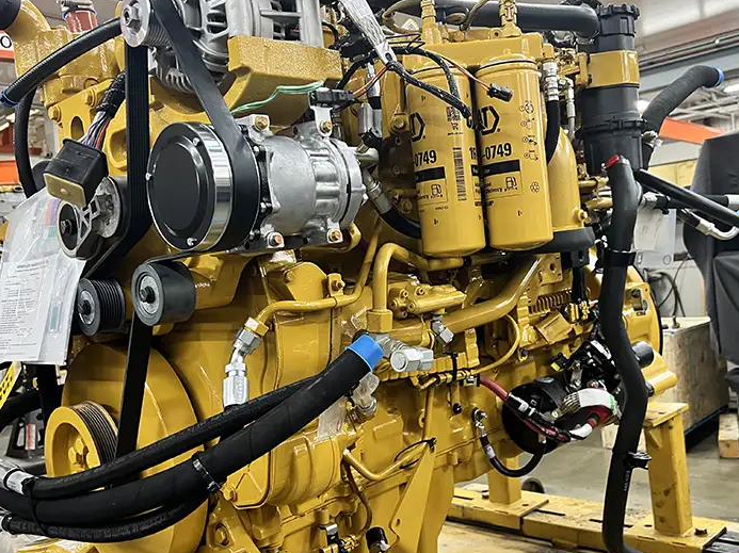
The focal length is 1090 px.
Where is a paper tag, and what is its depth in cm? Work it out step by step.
Pixel: (33, 288)
Edge pixels: (25, 360), (44, 190)
Size in pixels = sqrt((44 - 25)^2 + (360 - 190)^2) = 171 px
Physical size ≈ 19.8 cm
Depth = focal length * physical size / size in pixels = 1090 * 19.8 / 171 = 126.2 cm
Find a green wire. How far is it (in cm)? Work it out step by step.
Pixel: (277, 93)
Edge pixels: (233, 112), (323, 80)
Size in pixels = sqrt((323 - 233)^2 + (112 - 80)^2) = 96 px
Physical size ≈ 10.3 cm
Depth = focal length * physical size / size in pixels = 1090 * 10.3 / 96 = 116.9 cm
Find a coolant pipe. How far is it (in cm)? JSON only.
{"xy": [483, 15], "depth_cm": 149.9}
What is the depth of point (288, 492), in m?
1.210
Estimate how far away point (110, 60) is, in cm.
135.1
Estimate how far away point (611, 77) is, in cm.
160.1
